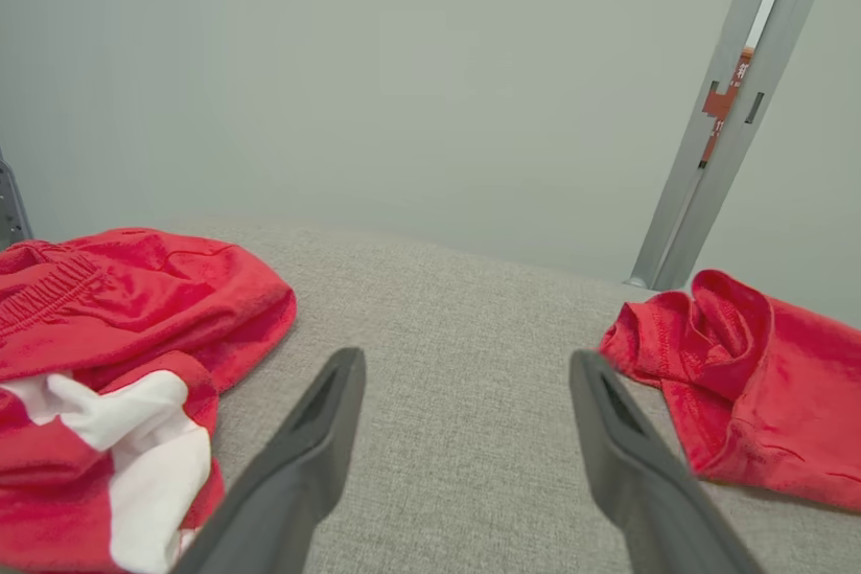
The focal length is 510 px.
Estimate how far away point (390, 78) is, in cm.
62.9
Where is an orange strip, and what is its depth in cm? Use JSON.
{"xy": [724, 100], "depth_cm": 58.5}
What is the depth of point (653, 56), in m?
0.573
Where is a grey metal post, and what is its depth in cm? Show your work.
Position in the image: (681, 203)
Edges: (689, 118), (752, 142)
Size in the image = √((752 − 689)² + (142 − 118)²) = 67 px
Actual size ≈ 8.1 cm
Distance = focal length × actual size / size in the image = 510 × 8.1 / 67 = 61.7 cm
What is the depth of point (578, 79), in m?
0.599
